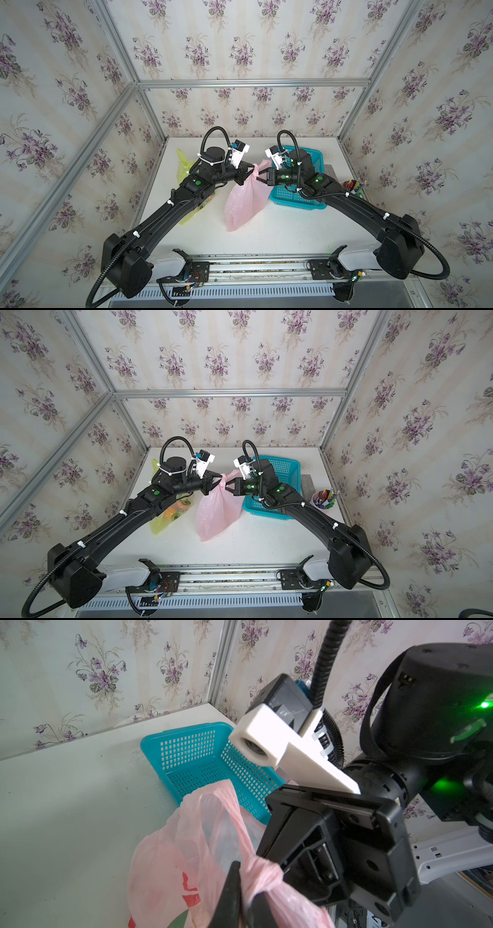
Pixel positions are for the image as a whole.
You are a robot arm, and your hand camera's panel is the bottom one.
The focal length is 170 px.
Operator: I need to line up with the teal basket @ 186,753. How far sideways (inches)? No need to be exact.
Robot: left by 6
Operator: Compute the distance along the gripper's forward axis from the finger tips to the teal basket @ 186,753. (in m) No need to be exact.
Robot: 0.39
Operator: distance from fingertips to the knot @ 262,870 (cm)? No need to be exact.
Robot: 2
